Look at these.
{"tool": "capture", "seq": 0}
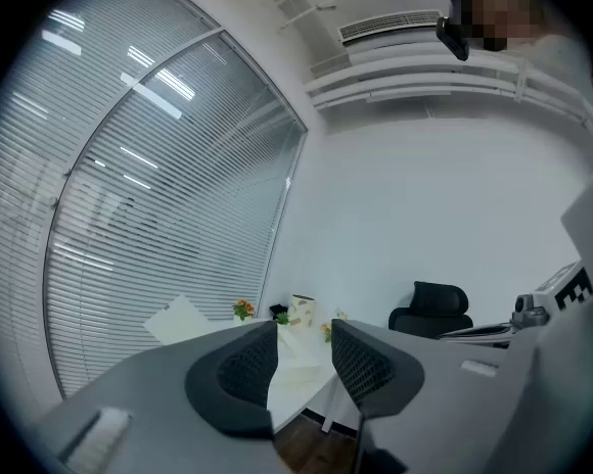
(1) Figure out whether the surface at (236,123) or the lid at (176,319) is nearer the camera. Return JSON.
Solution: {"answer": "lid at (176,319)"}
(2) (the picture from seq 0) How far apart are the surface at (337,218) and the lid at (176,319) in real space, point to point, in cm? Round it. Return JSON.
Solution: {"answer_cm": 108}
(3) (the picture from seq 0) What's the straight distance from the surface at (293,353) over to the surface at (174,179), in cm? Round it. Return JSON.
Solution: {"answer_cm": 81}
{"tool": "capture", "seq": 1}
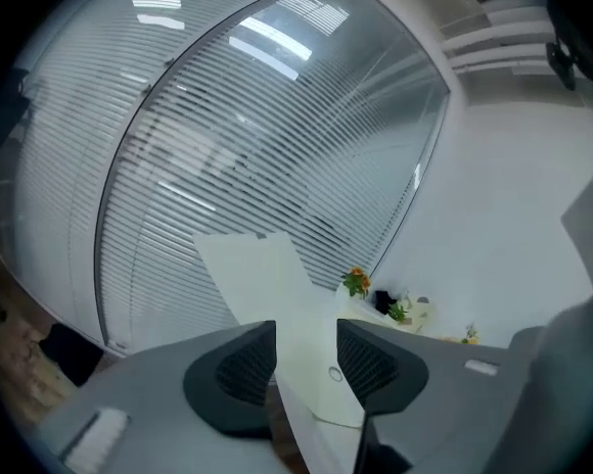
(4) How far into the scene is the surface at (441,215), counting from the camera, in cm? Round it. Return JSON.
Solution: {"answer_cm": 66}
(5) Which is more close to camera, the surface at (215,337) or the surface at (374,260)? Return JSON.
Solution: {"answer": "surface at (215,337)"}
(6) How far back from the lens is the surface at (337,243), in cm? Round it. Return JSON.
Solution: {"answer_cm": 59}
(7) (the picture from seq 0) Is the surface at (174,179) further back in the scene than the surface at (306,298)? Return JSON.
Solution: {"answer": false}
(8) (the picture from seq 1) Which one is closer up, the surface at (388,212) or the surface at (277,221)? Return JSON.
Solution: {"answer": "surface at (277,221)"}
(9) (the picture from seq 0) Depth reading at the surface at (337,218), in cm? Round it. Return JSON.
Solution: {"answer_cm": 112}
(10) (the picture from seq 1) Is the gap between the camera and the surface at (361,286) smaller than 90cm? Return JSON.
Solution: {"answer": true}
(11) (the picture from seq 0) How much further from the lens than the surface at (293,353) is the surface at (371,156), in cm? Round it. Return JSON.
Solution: {"answer_cm": 69}
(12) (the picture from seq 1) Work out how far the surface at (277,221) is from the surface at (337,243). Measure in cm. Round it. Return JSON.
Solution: {"answer_cm": 25}
